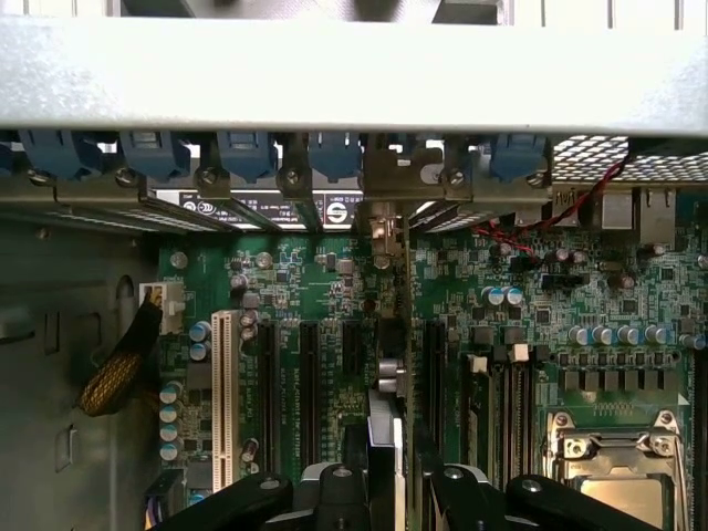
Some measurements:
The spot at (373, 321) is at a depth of 21.7 cm.
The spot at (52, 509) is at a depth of 14.6 cm.
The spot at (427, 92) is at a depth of 6.7 cm.
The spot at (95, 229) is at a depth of 16.7 cm.
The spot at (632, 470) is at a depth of 21.7 cm.
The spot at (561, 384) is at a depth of 22.0 cm.
